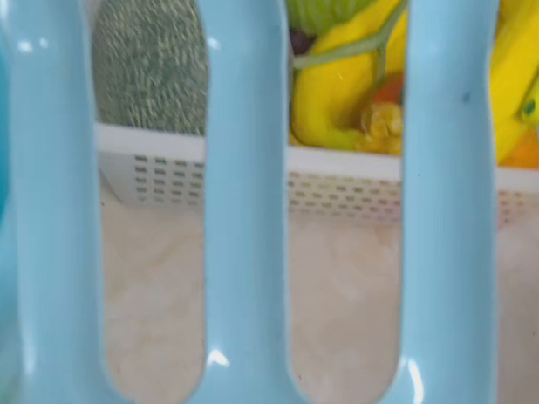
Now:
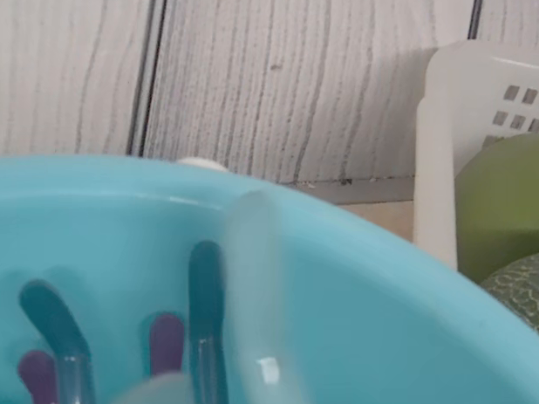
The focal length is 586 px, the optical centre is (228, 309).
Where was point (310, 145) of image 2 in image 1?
out of view
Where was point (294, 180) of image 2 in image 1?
out of view
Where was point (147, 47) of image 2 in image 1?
out of view
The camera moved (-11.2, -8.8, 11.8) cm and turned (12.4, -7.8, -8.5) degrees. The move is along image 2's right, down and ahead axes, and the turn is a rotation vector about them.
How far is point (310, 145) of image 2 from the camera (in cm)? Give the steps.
Match in image 1: out of view, so can't triangulate
Depth ≈ 38.7 cm
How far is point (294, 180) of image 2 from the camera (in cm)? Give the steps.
Match in image 1: out of view, so can't triangulate
Depth ≈ 40.5 cm
